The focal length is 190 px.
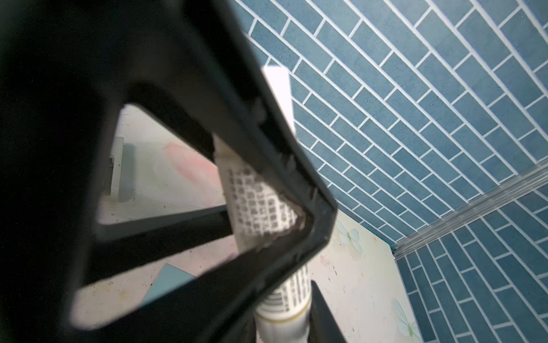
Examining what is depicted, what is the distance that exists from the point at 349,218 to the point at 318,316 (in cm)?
61.8

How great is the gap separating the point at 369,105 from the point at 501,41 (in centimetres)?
25.0

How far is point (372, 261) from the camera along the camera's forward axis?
56.8 cm

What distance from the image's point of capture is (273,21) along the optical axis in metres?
0.43

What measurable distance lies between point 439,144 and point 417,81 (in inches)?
6.86

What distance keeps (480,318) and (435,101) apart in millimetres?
506

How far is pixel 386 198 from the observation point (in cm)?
61.9

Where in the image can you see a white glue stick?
(260, 204)

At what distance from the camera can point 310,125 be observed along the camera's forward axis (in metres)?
0.53

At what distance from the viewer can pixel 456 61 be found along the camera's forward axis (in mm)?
410

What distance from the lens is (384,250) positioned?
2.130 feet

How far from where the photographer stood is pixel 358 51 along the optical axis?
428 mm

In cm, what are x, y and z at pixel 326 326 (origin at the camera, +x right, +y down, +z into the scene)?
(1.6, 4.7, 6.6)

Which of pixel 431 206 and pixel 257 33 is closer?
pixel 257 33

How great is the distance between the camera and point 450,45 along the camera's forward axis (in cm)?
39.8

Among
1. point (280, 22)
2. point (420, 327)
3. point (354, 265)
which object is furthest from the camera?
point (420, 327)

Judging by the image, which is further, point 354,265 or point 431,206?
point 431,206

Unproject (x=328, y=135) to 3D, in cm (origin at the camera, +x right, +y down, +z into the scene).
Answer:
(13.9, -11.6, 54.0)
